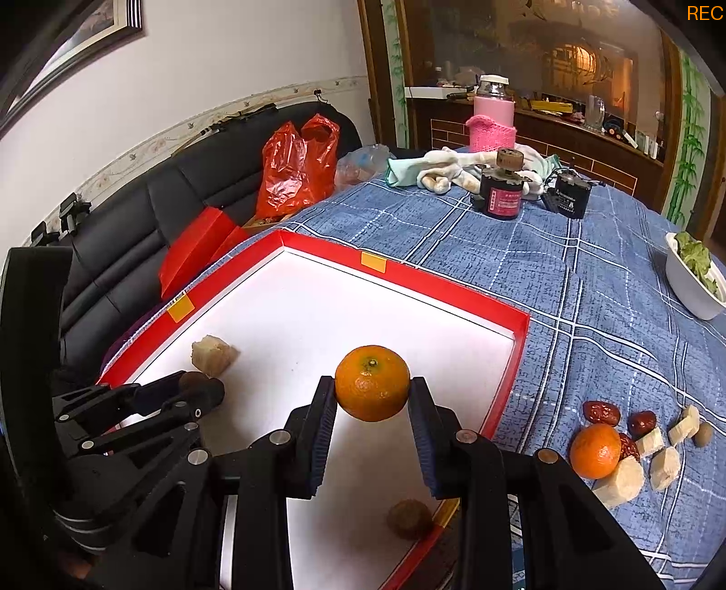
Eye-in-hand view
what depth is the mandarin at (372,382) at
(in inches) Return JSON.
{"answer_in": 4}
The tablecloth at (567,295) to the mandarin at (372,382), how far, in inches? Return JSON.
{"answer_in": 8}
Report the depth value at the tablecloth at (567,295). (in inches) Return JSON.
{"answer_in": 8}
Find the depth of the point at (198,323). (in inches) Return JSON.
{"answer_in": 9}
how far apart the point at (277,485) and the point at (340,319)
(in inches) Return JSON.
{"answer_in": 7}
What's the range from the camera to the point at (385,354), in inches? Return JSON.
{"answer_in": 5}
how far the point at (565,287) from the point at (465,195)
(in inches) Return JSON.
{"answer_in": 8}
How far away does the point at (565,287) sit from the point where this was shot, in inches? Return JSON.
{"answer_in": 8}
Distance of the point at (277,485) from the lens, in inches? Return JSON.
{"answer_in": 2}
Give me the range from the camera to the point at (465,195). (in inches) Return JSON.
{"answer_in": 14}
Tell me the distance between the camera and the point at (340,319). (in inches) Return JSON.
{"answer_in": 9}
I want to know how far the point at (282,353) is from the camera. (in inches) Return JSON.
{"answer_in": 8}
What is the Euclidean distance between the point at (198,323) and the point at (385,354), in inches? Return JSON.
{"answer_in": 8}
